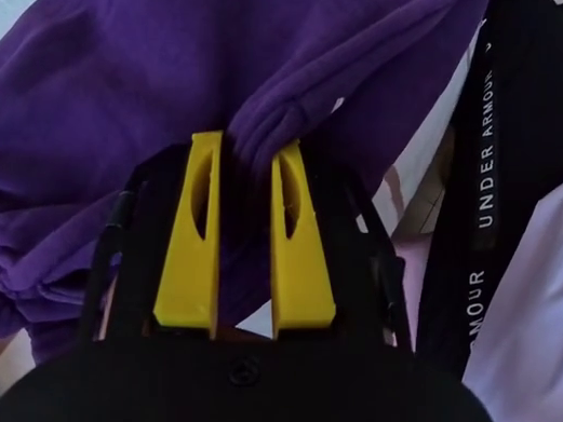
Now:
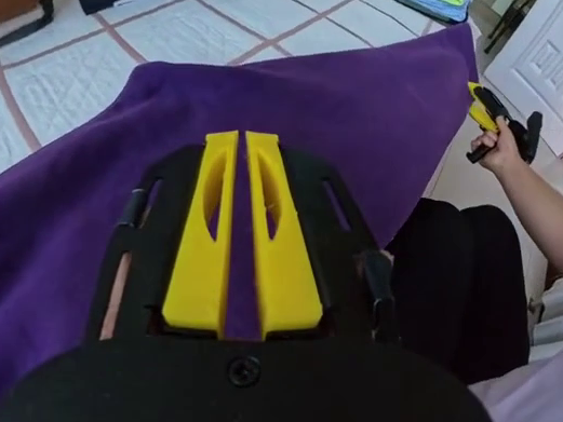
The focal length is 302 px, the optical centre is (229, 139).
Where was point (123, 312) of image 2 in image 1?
on the gripper
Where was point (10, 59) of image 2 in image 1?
out of view
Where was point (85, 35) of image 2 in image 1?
out of view
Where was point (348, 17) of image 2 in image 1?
out of view
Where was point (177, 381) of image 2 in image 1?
on the gripper
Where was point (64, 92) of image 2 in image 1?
out of view
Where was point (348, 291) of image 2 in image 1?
on the gripper
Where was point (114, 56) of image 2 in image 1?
out of view
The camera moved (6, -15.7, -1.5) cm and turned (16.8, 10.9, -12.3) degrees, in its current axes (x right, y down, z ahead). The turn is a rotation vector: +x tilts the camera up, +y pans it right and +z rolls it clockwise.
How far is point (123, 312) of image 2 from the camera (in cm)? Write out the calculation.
Match in image 1: it moves with the camera, so can't triangulate
Depth by eye: about 6.2 cm
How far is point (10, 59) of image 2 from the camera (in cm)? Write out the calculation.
Match in image 1: out of view, so can't triangulate
Depth by eye: about 43.8 cm
